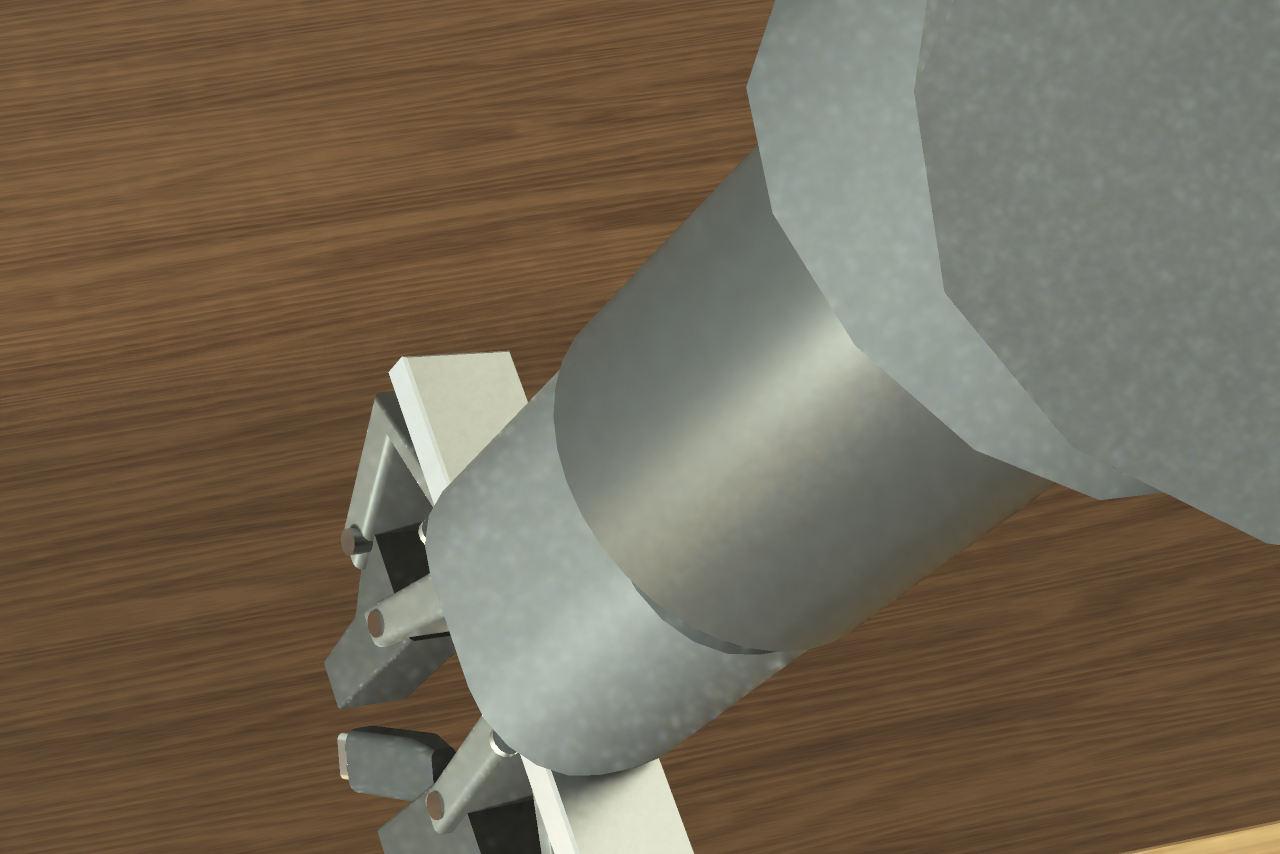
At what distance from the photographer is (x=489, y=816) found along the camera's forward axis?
0.355 m

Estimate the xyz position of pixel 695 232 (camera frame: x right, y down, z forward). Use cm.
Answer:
(0.7, -2.4, 27.3)

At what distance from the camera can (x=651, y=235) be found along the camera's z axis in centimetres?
198.8

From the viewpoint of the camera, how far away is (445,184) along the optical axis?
80.08 inches

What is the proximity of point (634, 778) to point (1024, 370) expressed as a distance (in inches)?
5.96

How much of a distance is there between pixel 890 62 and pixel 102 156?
6.292 ft

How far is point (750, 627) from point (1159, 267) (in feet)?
0.359

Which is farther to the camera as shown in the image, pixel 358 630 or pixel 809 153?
pixel 358 630

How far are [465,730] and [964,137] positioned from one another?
146.8cm

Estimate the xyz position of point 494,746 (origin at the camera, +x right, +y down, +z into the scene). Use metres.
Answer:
(-0.021, 0.047, 0.327)

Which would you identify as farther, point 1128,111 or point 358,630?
point 358,630

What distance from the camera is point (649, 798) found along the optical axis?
336 millimetres

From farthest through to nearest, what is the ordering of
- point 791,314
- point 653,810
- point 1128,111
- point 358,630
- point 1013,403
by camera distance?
point 358,630 > point 653,810 > point 791,314 > point 1013,403 > point 1128,111

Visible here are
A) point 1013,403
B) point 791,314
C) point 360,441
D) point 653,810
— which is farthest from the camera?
point 360,441

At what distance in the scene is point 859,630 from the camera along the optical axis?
5.534ft

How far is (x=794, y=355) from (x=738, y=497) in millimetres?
23

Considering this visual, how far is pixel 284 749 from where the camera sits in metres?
1.610

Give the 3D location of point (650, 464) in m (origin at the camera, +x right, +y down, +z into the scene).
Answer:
(0.001, 0.005, 0.277)

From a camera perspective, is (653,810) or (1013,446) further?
(653,810)

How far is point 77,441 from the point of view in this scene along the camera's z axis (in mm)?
1815

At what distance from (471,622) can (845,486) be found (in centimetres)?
8.2

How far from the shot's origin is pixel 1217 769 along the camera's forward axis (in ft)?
5.258

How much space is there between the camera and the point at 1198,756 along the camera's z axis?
1610mm
